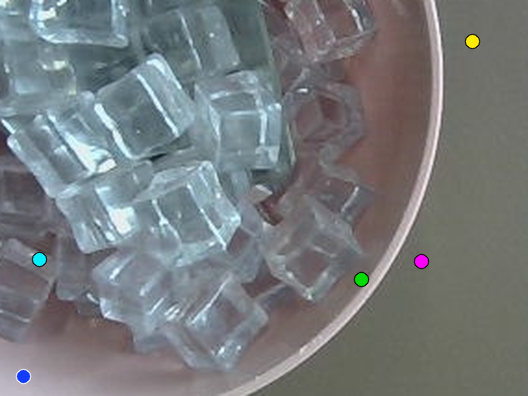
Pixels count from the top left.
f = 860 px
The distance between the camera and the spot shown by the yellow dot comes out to 340 mm.
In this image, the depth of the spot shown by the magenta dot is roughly 343 mm.
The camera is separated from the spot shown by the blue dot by 269 mm.
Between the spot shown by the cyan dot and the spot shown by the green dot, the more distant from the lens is the spot shown by the cyan dot.
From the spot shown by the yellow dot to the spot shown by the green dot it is 137 mm.
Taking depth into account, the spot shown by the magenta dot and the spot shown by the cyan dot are 148 mm apart.
